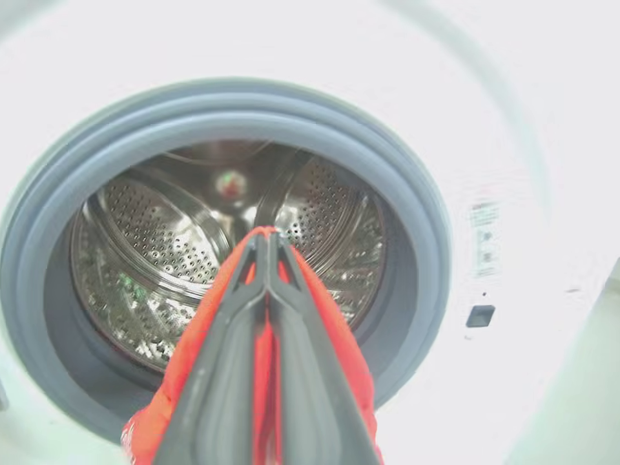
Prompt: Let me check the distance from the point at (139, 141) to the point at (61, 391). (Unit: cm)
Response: 21.8

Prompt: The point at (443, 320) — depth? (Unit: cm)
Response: 28.7

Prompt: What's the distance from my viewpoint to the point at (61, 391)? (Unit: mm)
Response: 234

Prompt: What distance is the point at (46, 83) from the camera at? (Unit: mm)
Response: 149

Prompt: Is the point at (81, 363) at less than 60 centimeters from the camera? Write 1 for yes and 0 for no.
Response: 1

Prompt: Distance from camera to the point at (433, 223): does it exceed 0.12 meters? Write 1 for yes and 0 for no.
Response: 1

